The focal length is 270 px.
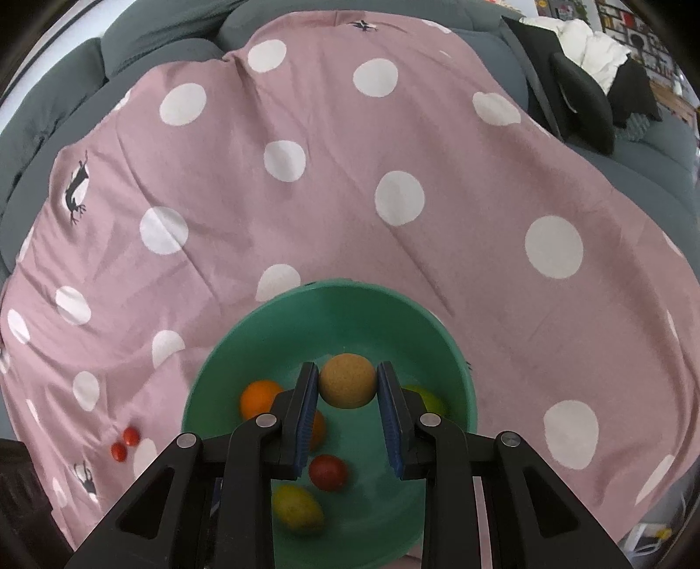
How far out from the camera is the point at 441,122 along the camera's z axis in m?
0.269

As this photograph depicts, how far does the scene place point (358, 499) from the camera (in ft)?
0.538

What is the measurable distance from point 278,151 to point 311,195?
0.277 ft

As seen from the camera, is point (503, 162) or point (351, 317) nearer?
point (351, 317)

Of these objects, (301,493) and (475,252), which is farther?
(475,252)

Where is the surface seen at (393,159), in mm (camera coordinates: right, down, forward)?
(55, -176, 304)

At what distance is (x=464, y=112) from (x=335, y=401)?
13.71 inches

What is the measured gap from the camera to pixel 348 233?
0.346 meters

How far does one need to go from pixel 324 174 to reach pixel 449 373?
0.308 meters

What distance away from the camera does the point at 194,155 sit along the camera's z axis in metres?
0.268

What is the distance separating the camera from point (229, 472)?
0.054 m

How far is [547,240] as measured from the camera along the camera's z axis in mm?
225

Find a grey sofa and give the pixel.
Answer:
(131, 47)

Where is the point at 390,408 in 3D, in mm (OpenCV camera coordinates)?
(15, 38, 88)

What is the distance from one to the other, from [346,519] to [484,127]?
0.421 metres

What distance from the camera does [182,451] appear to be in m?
0.057

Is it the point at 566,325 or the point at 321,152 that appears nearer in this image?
the point at 566,325

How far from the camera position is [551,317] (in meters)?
0.211
